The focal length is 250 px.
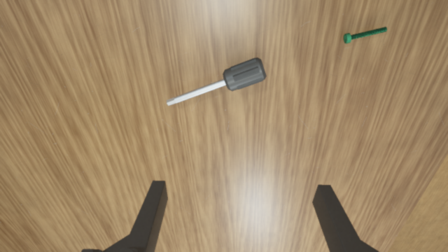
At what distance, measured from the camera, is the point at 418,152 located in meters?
0.325

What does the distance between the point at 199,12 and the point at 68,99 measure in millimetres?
181

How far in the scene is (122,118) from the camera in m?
0.300

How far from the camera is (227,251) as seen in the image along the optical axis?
1.513 feet

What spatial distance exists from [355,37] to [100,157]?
0.334 metres

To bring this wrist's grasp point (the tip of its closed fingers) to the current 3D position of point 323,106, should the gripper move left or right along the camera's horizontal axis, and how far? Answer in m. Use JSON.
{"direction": "right", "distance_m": 0.106}

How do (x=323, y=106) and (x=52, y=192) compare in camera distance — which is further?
(x=52, y=192)

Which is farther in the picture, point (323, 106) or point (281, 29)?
point (323, 106)

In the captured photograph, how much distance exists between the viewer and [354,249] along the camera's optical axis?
0.324 feet

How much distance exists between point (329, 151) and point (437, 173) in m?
1.654

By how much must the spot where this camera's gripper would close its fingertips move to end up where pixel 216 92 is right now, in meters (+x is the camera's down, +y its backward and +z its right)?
(-0.072, -0.148, -0.017)

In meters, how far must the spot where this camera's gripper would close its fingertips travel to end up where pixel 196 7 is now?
0.179

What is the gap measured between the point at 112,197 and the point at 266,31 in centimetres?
32.3

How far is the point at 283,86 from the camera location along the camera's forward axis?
0.274m

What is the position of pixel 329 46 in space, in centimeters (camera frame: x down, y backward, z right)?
(-8.0, -24.9, 10.7)

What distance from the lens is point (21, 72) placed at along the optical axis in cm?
26.7

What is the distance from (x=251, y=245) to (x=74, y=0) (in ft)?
1.456

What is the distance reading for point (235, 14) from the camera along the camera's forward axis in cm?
23.4

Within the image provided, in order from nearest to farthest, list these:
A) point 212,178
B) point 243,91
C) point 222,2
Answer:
point 222,2 < point 243,91 < point 212,178

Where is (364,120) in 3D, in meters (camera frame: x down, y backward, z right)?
(-0.007, -0.298, 0.169)

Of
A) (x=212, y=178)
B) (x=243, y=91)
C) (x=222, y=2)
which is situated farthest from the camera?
(x=212, y=178)

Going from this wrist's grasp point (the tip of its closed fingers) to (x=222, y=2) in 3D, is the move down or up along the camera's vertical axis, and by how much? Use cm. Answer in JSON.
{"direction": "up", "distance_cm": 14.8}

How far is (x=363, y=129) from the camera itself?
0.305m

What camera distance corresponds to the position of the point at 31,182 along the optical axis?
1.191ft

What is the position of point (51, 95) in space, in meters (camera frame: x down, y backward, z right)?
(-0.036, -0.282, -0.197)

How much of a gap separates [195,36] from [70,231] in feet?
1.339
